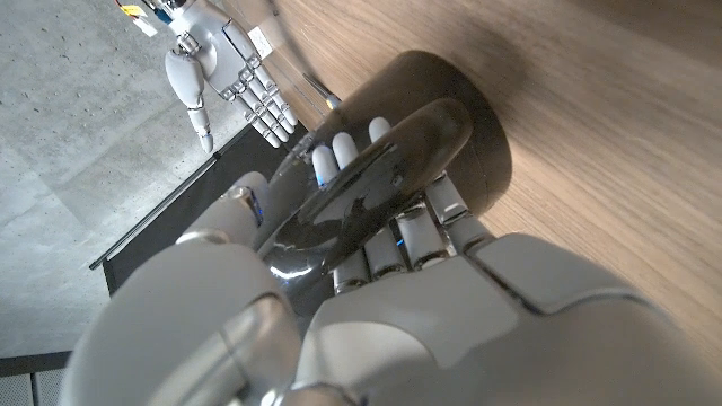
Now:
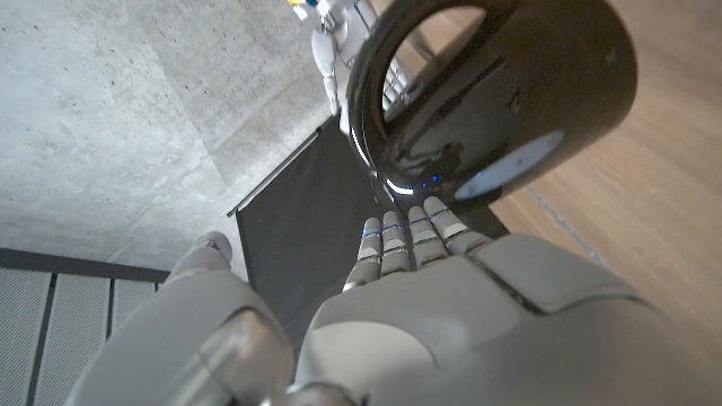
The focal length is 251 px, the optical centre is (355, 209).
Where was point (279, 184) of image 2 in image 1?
[166, 221]
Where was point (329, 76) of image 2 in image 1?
[196, 107]
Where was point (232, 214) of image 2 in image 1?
[98, 265]
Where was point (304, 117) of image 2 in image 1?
[196, 141]
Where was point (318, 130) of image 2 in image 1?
[216, 155]
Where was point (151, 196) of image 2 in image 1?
out of view
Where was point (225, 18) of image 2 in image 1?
[61, 17]
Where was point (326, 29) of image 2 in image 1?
[186, 53]
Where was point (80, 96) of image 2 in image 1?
out of view
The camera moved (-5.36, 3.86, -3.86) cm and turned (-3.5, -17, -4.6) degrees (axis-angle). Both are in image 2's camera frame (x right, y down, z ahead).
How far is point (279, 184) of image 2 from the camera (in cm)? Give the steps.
Match in image 1: (166, 221)
Lens distortion: small
Corrected for the turn = (166, 221) rotated by (3.5, 17, 4.6) degrees = (264, 195)
Shift in x = 264 - 279 = -15 px
Pixels from centre = 264 - 355 = -91 px
Depth = (focal length * move right - pixels from centre * move ahead) / shift = (251 * (-5.36) - (-91) * (-3.86)) / (-15) = (-1345.36 - 351.26) / (-15) = -1696.62 / (-15) = 113.1 cm
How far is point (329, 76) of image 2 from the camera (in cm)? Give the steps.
Match in image 1: (196, 107)
Lens distortion: small, but non-square pixels can throw off triangulation
Depth by eye ~ 44.0 cm
